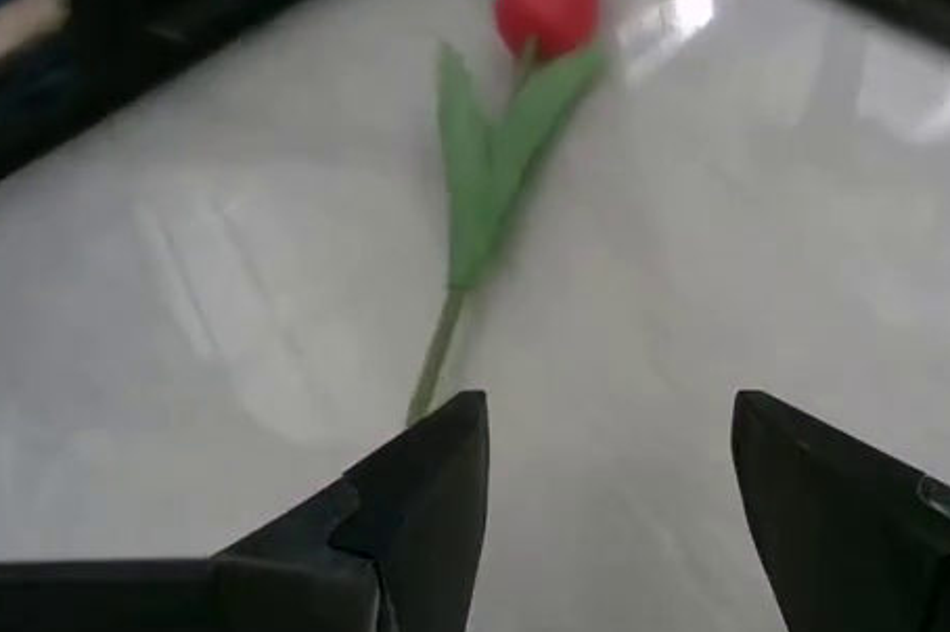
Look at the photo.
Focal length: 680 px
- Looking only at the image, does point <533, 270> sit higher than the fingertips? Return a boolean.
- true
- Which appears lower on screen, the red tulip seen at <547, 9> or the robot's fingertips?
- the robot's fingertips
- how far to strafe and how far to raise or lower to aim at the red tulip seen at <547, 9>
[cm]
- 1.1 cm to the left, 7.3 cm up
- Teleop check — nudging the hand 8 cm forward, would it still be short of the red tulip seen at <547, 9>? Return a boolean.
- true
